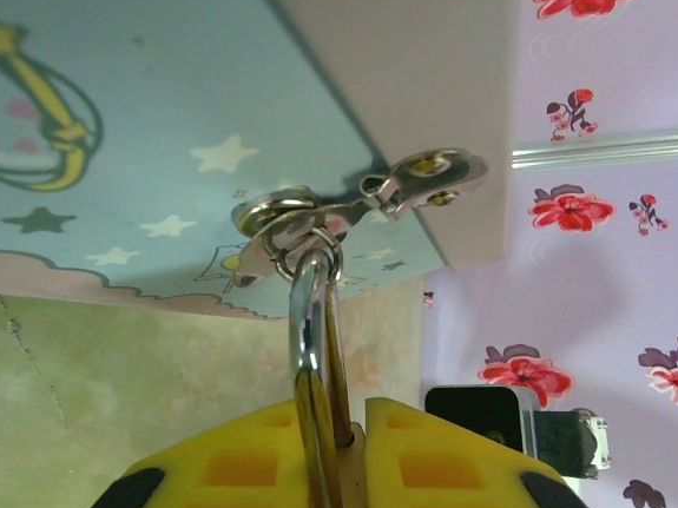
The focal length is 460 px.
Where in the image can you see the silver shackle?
(313, 344)

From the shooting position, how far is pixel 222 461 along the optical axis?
2.73 inches

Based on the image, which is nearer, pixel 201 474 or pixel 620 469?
pixel 201 474

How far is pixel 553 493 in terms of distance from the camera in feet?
0.195

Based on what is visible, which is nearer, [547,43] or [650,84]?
[547,43]

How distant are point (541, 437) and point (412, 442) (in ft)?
0.424

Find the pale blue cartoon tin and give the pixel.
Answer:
[135,121]

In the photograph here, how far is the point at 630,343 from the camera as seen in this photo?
24.69 inches

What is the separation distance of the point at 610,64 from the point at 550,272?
0.296m

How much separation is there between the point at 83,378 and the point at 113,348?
12 mm

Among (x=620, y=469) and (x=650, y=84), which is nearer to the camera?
(x=620, y=469)

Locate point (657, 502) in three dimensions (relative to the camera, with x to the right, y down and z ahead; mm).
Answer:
(374, 293, 547)

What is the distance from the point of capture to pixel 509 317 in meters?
0.689

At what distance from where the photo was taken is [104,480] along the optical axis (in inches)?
4.99

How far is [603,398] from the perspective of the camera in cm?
60.9

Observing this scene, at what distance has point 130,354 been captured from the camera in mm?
137

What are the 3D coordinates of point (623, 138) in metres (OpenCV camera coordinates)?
(0.444, -0.181, 0.721)

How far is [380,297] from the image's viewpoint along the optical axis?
0.430 metres

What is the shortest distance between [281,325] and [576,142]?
2.257 feet
